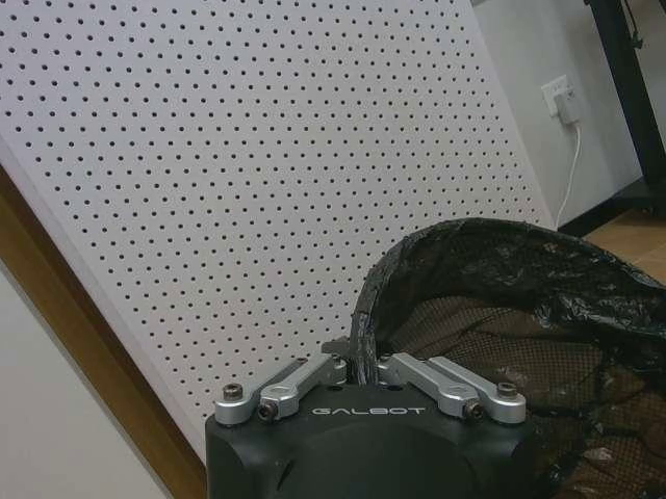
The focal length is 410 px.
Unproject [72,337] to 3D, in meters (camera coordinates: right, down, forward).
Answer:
(-0.299, 0.093, 0.465)

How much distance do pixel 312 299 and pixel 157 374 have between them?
18.6 centimetres

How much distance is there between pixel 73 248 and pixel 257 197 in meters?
0.190

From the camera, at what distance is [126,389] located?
1.642 feet

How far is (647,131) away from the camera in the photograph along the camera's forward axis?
0.996 meters

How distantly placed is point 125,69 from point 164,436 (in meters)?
0.433

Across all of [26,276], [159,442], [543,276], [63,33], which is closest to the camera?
[543,276]

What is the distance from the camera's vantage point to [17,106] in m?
0.377

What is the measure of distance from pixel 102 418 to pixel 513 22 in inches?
47.33

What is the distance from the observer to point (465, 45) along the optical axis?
470mm

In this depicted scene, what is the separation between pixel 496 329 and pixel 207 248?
0.962 ft

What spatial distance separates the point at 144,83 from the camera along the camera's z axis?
39.9 cm

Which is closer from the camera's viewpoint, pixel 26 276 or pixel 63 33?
pixel 63 33

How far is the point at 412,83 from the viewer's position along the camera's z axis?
1.512 feet

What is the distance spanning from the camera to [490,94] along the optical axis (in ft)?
1.590

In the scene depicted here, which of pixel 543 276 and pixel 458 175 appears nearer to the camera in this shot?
pixel 543 276

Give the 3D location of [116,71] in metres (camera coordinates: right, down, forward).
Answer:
(-0.210, -0.179, 0.392)

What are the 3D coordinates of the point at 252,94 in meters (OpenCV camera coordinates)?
(-0.085, -0.168, 0.423)

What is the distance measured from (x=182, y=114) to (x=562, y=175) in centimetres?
105.9

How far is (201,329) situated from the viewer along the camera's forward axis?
44.3 centimetres

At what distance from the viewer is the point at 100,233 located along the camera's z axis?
408 mm

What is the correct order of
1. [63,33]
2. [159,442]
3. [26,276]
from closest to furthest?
[63,33] → [26,276] → [159,442]
